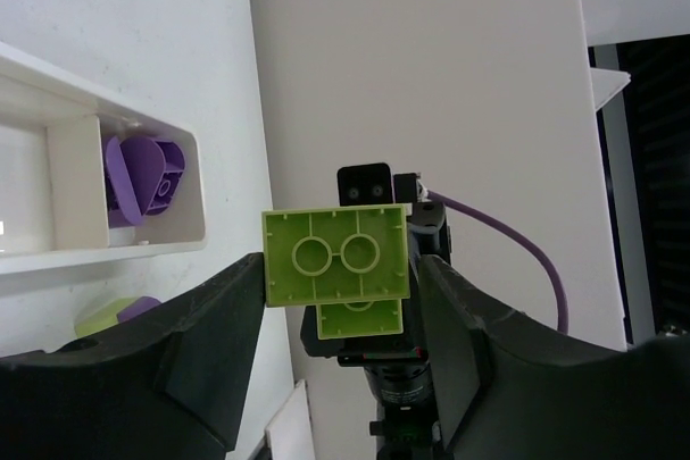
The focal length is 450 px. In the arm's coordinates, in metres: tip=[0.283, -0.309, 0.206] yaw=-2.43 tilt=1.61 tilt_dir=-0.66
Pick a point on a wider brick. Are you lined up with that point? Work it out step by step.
Wider brick: at (338, 257)
Where the gripper would land if it went straight down: (348, 262)
Error right in the image: about -0.001 m
Error up in the image: about 0.002 m
Image right, in the arm's axes = (cos(yaw), sin(yaw)) = (cos(-2.43), sin(-2.43)) = (-0.757, -0.653)
Image up, in the arm's axes = (-sin(yaw), cos(yaw)) = (0.653, -0.757)
Move = error right * image right + error up * image up = -0.001 * (-0.757, -0.653) + 0.002 * (0.653, -0.757) = (0.002, -0.001) m
Goal = tip + move = (0.283, -0.309) + (0.002, -0.001) = (0.285, -0.310) m
Distance to move = sqrt(0.002^2 + (-0.001)^2) = 0.002 m
Lined up (within 0.02 m)? 0.002 < 0.02, so yes
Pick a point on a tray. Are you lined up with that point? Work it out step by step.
Tray: at (68, 233)
Where the gripper would land if it went straight down: (348, 262)
Error right in the image: about 0.040 m (measured in the arm's xy plane; from this camera angle, the point appears left of the landing spot)
Error up in the image: about 0.098 m
Image right, in the arm's axes = (cos(yaw), sin(yaw)) = (cos(-2.43), sin(-2.43)) = (-0.757, -0.653)
Image up, in the arm's axes = (-sin(yaw), cos(yaw)) = (0.653, -0.757)
Move = error right * image right + error up * image up = 0.040 * (-0.757, -0.653) + 0.098 * (0.653, -0.757) = (0.034, -0.100) m
Goal = tip + move = (0.283, -0.309) + (0.034, -0.100) = (0.317, -0.409) m
Distance to move = sqrt(0.034^2 + (-0.100)^2) = 0.106 m
Lined up (within 0.02 m)? 0.106 >= 0.02, so no
